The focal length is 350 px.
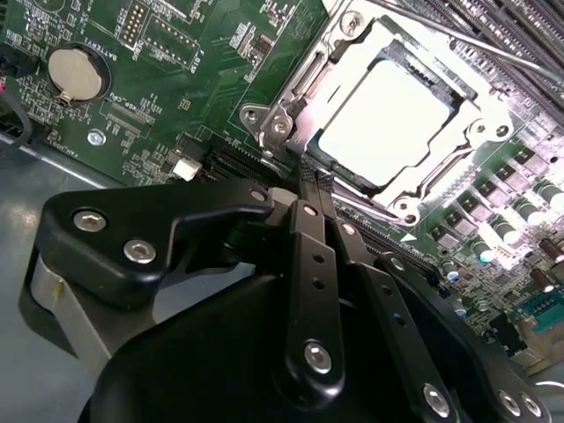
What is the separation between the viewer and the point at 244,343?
6.8cm

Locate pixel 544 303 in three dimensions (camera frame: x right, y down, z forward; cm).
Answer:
(15.4, 5.5, 20.2)

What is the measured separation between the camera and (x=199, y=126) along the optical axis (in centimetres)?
15.2

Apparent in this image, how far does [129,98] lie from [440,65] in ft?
0.412

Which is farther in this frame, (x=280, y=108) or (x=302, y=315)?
(x=280, y=108)

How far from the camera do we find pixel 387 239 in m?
0.183

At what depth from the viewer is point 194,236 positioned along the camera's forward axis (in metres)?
0.096

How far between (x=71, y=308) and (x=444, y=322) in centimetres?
9.0

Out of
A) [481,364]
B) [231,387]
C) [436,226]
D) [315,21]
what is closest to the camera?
[231,387]

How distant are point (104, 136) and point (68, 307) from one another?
10.5cm

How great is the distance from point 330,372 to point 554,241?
0.183m

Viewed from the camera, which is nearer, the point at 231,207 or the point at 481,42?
the point at 231,207

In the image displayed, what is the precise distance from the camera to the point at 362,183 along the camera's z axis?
0.161 metres

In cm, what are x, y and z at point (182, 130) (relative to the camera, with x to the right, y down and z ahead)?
(-4.3, -3.4, 15.3)

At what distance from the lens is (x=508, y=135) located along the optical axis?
0.151 metres

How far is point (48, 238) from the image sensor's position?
69 mm

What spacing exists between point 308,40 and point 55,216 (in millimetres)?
107

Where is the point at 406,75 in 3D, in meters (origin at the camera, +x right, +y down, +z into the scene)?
(0.047, -0.051, 0.131)

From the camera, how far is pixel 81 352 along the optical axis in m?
0.067

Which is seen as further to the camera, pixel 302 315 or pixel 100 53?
pixel 100 53

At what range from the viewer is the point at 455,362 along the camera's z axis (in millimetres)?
87

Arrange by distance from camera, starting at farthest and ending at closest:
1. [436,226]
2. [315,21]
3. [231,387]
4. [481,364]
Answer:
1. [436,226]
2. [315,21]
3. [481,364]
4. [231,387]

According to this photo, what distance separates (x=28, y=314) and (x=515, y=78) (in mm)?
178
